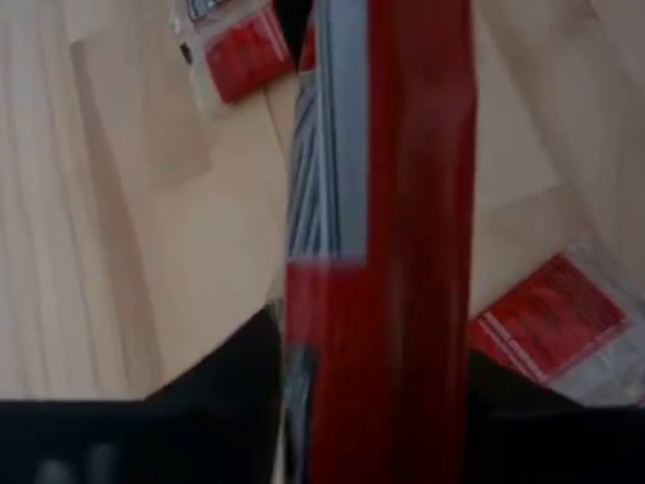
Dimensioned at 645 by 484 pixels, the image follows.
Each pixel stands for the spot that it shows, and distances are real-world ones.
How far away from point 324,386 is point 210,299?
0.667ft

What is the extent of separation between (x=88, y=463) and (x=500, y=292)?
208 millimetres

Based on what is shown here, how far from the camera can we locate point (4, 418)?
0.033 m

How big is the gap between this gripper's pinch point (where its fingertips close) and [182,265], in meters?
0.172

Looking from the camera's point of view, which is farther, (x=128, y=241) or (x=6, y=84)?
(x=6, y=84)

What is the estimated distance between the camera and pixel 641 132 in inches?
8.42

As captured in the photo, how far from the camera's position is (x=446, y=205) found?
0.058 meters

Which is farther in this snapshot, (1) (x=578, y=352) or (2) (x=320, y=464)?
(1) (x=578, y=352)

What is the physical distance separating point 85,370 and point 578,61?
325 mm

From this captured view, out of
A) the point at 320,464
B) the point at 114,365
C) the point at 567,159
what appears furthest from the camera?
the point at 114,365

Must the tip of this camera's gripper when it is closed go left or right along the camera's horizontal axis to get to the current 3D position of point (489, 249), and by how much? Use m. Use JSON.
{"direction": "right", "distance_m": 0.078}

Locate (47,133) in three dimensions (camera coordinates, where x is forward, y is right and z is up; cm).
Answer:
(30.6, -20.1, 7.9)

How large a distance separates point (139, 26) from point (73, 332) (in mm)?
216

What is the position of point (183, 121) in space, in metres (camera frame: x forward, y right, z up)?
(0.278, -0.090, 0.078)

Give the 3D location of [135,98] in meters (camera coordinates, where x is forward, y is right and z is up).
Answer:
(0.292, -0.129, 0.099)

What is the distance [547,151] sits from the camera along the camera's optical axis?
0.221m

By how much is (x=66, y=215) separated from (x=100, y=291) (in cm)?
6.3

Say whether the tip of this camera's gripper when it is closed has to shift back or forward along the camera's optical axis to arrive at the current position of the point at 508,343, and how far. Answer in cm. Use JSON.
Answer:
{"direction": "forward", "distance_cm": 8.8}

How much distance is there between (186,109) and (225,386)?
0.830ft

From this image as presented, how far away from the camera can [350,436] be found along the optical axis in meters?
0.056

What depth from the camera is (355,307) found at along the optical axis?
0.180 feet

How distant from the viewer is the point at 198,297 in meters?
0.250

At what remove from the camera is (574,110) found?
0.222 m

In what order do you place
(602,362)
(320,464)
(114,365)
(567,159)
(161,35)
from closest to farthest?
1. (320,464)
2. (602,362)
3. (567,159)
4. (114,365)
5. (161,35)

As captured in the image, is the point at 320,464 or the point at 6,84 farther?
the point at 6,84

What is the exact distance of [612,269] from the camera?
0.204 metres

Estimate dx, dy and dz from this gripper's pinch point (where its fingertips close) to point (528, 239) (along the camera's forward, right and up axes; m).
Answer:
(0.105, 0.096, 0.021)
